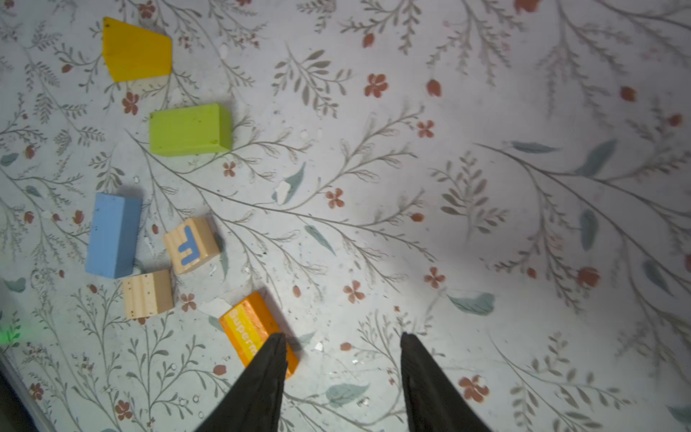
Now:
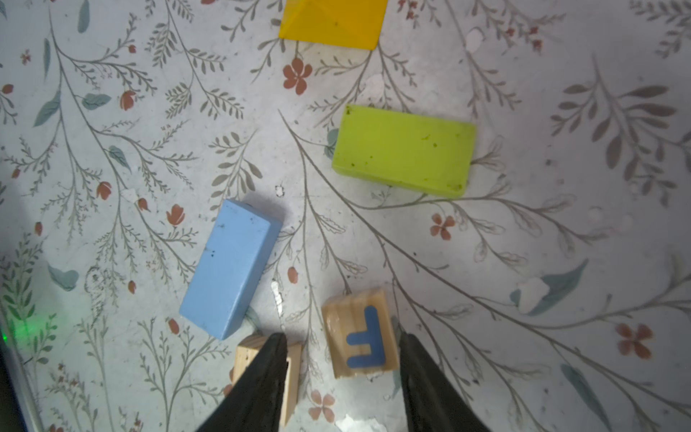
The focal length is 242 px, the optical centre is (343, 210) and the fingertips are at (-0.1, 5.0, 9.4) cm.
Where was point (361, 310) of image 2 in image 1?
[182, 230]
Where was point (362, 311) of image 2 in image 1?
[183, 230]
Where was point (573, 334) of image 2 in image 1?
[306, 206]
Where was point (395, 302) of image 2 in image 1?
[214, 224]
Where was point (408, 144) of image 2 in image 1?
[186, 125]
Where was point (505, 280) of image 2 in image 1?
[267, 188]
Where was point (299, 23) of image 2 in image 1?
[115, 71]
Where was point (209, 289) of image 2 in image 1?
[99, 250]
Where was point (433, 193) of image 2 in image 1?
[218, 150]
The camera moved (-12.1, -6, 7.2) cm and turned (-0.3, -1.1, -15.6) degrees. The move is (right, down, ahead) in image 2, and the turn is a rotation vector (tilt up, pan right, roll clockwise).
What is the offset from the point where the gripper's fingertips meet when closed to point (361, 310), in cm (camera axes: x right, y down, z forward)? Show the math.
In image 1: (182, 230)
Lens distortion: small
Corrected for the turn = (182, 230) rotated by (0.3, 1.1, 15.6) degrees = (189, 186)
Shift in x = 189 - 361 = -172 px
Pixels from centre = 189 - 343 = -154 px
Depth = (focal length * move right - pixels from centre * move ahead) / shift = (242 * (-12.1) - (-154) * 7.2) / (-172) = (-2928.2 - (-1108.8)) / (-172) = -1819.4 / (-172) = 10.6 cm
Right of the camera ~ 0.8 cm
Down from the camera ~ 4.1 cm
Offset = (right, down, depth) - fingertips = (0.8, 4.1, 10.6) - (-0.1, 5.0, 9.4) = (0.9, -0.9, 1.2) cm
Between the fingers? maybe
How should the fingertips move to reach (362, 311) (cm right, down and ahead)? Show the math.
In image 1: (183, 230)
Lens distortion: small
Corrected for the turn = (183, 230) rotated by (0.3, 1.1, 15.6) degrees = (190, 186)
Shift in x = 190 - 362 = -172 px
Pixels from centre = 190 - 343 = -153 px
Depth = (focal length * move right - pixels from centre * move ahead) / shift = (242 * (-12.1) - (-153) * 7.2) / (-172) = (-2928.2 - (-1101.6)) / (-172) = -1826.6 / (-172) = 10.6 cm
Right of the camera ~ 0.9 cm
Down from the camera ~ 4.2 cm
Offset = (right, down, depth) - fingertips = (0.9, 4.2, 10.6) - (-0.1, 5.0, 9.4) = (1.0, -0.8, 1.2) cm
Between the fingers? maybe
